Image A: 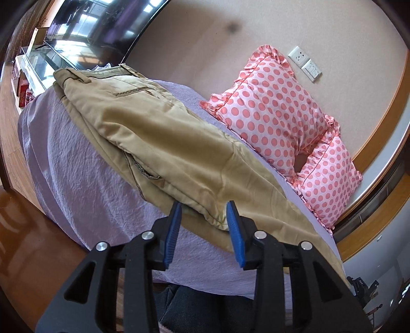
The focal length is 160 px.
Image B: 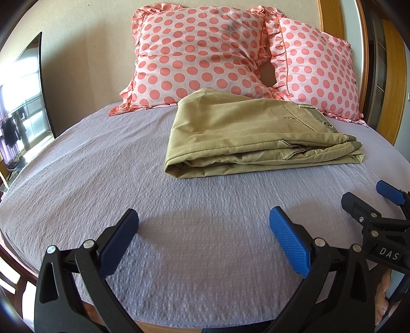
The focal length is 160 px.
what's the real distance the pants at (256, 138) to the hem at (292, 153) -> 4.4 cm.
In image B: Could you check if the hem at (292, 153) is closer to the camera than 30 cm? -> Yep.
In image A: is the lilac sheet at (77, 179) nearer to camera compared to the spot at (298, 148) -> Yep.
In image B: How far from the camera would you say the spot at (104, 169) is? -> 16.6 cm.
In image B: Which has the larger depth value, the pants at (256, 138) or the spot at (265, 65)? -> The spot at (265, 65).
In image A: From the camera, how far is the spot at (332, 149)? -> 56.5 cm.
